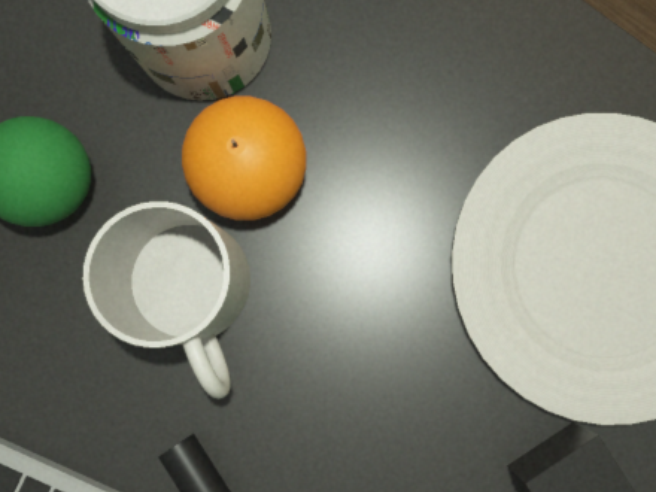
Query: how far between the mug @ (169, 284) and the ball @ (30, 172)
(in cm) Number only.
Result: 10.7
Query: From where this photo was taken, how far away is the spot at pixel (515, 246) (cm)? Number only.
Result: 46.8
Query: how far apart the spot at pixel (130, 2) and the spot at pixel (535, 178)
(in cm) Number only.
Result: 26.4
